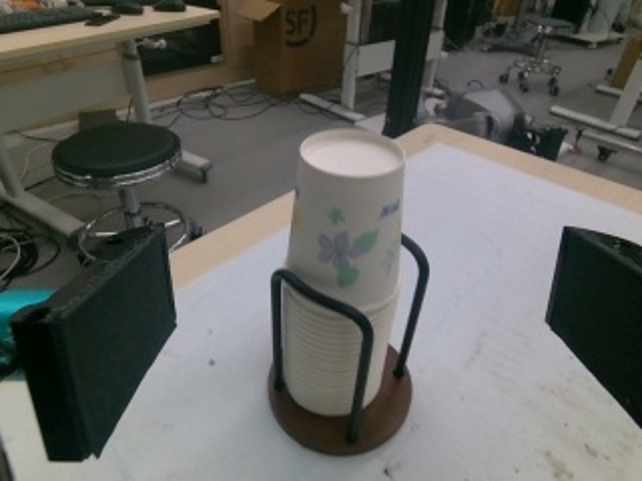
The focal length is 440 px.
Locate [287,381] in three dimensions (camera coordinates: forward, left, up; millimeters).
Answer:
(312, 24, -101)

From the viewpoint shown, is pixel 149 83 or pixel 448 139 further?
pixel 149 83

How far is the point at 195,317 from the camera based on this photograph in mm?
385

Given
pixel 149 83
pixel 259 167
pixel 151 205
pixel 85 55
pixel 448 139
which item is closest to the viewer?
pixel 448 139

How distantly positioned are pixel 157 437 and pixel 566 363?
1.065 ft

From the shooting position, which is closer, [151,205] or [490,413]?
[490,413]

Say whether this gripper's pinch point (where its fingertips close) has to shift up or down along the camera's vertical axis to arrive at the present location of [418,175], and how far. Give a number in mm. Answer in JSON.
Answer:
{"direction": "up", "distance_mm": 99}

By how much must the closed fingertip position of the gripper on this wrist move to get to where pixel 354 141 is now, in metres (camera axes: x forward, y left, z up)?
(0.126, -0.008, 0.062)

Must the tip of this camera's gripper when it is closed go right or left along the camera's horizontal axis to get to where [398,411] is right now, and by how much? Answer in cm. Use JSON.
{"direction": "right", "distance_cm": 4.5}

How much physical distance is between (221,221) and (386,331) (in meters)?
1.374

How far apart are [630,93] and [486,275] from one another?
96.85 inches

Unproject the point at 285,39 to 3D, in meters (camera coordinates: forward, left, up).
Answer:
(2.405, 0.195, 1.118)

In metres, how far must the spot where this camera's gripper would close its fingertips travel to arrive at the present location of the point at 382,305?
0.137

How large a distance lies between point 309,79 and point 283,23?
0.376 m

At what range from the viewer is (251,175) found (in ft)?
6.093

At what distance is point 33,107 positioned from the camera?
4.873ft

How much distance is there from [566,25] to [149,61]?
2642 mm

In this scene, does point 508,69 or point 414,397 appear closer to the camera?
point 414,397

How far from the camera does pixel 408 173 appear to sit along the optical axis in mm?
614

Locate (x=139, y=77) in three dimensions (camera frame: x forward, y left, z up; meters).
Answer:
(1.716, 0.719, 0.648)

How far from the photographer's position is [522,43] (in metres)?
3.581

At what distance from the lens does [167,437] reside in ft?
0.972

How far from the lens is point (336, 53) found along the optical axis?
2.650m

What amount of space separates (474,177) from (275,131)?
174.4cm

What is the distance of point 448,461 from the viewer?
29.1cm

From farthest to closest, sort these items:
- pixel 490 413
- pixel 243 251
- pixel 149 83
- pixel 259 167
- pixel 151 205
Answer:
pixel 149 83 > pixel 259 167 > pixel 151 205 > pixel 243 251 > pixel 490 413

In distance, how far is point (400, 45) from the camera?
4.529 feet
